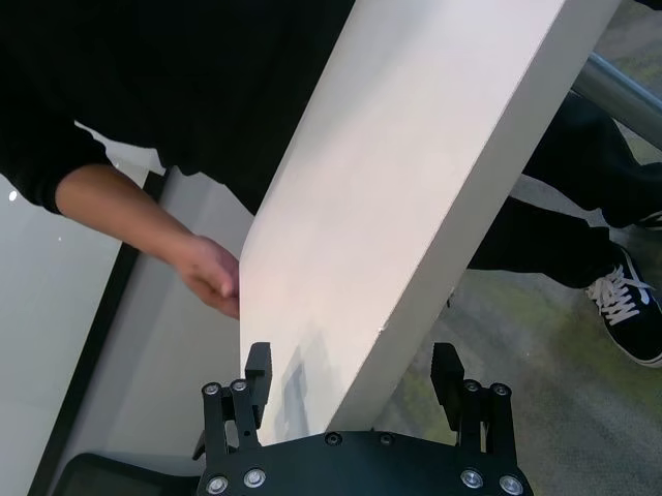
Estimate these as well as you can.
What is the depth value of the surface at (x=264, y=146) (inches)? 21.5 inches
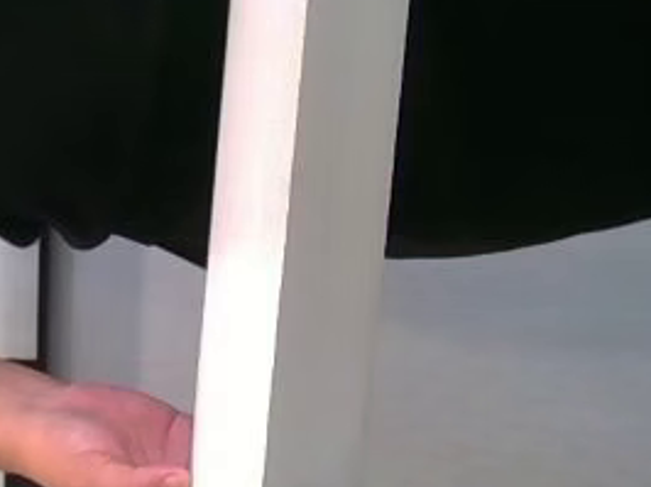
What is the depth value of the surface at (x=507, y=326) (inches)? 51.5 inches
